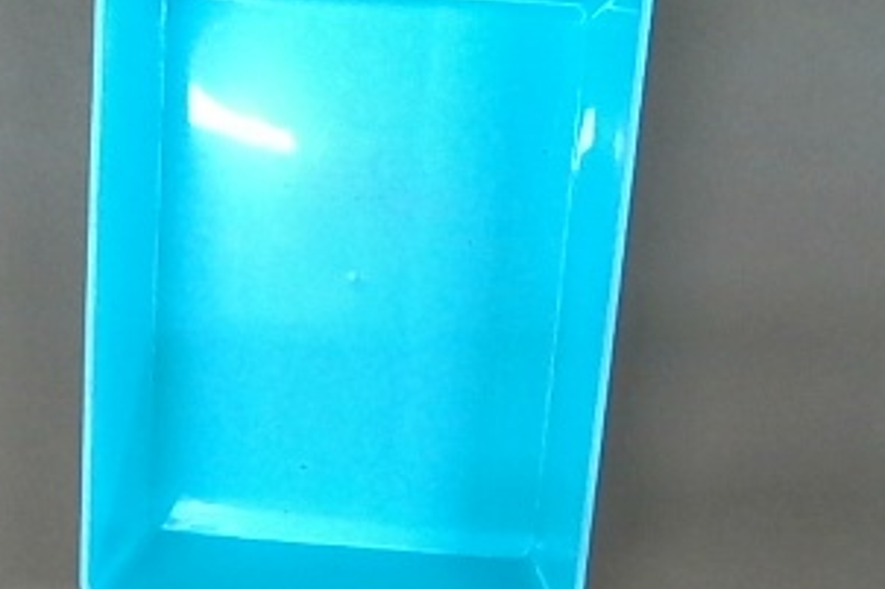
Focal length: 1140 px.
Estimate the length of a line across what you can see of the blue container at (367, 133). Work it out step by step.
Real size: about 24.6 cm
Edge pixels: (88, 265), (617, 296)
Apparent size = sqrt((617 - 88)^2 + (296 - 265)^2) = 530 px
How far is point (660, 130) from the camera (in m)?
0.595
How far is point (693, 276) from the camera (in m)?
0.610
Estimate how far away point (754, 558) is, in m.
0.640
